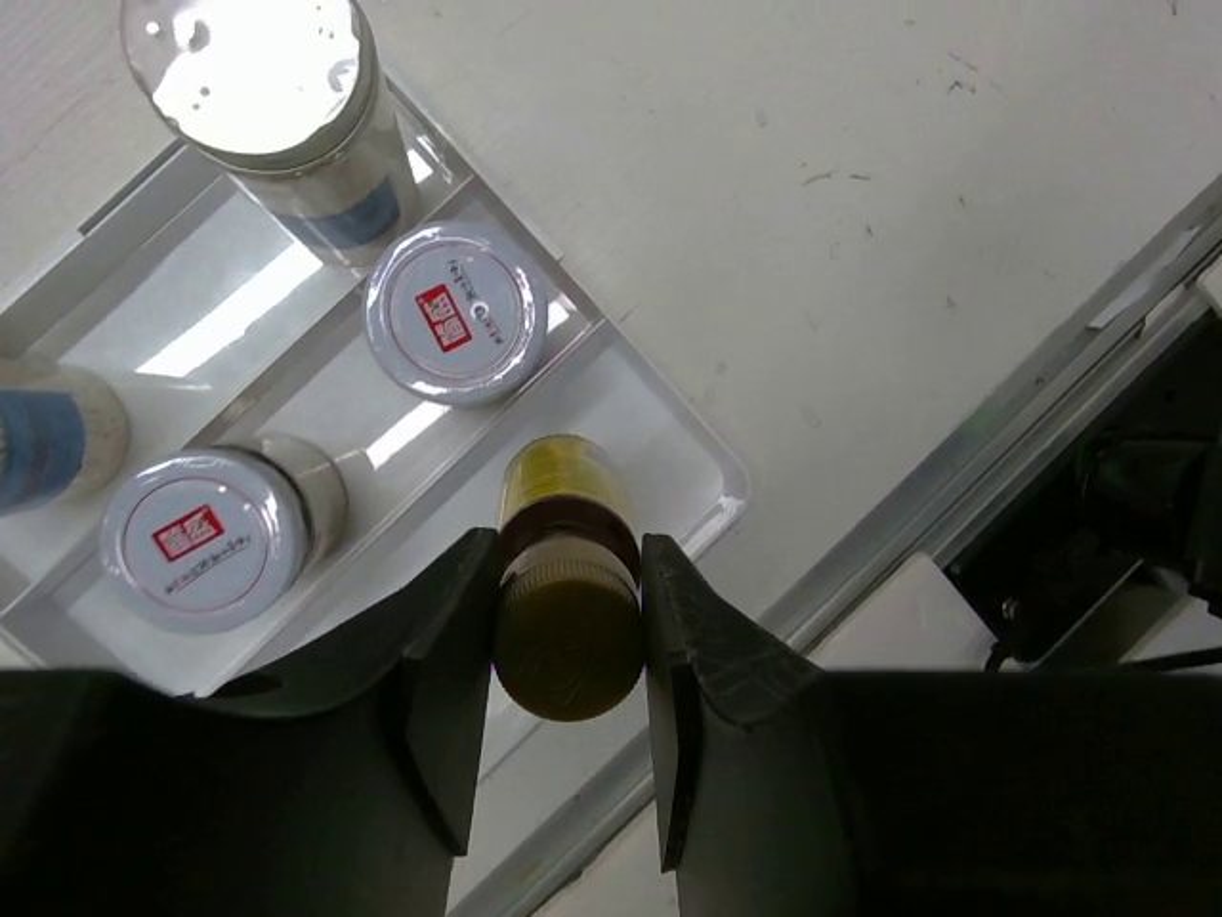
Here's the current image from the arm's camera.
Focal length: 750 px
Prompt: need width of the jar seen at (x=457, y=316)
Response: 2 inches

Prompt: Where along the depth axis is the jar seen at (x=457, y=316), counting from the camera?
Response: 10 inches

